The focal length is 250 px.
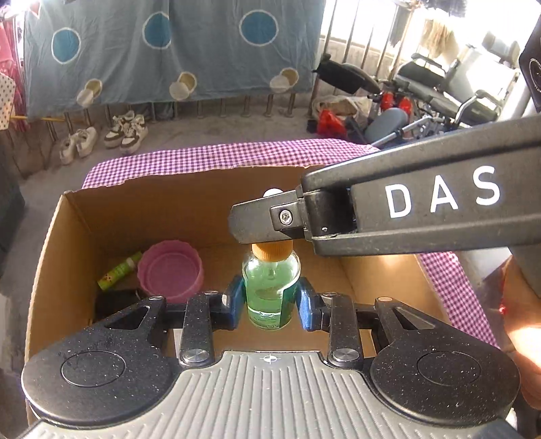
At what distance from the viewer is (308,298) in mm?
103

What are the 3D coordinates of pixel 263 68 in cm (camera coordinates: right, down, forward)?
(-4.3, -83.4, 118.8)

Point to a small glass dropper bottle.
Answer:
(271, 287)

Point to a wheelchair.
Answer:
[439,95]

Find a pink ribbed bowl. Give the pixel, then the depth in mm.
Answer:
(171,270), 236 mm

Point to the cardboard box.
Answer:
(189, 206)

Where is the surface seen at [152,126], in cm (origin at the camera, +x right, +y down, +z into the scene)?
(-67.1, -54.3, 124.3)

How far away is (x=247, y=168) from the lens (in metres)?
0.218

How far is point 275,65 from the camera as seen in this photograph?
118.8 cm

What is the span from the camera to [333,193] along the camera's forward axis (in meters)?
0.066

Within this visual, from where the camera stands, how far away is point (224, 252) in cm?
27.9

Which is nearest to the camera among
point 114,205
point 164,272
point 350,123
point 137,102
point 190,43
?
point 114,205

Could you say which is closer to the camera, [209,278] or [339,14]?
[209,278]

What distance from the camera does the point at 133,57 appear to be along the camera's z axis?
0.923 m

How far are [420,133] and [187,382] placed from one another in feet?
3.629

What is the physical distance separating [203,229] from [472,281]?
3.636 ft

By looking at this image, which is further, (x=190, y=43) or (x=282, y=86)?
(x=282, y=86)

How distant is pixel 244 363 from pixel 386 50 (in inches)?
71.60

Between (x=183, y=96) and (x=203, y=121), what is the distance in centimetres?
19.0

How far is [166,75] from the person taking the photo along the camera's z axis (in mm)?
1068

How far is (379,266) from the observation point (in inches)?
8.30

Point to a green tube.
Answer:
[118, 270]
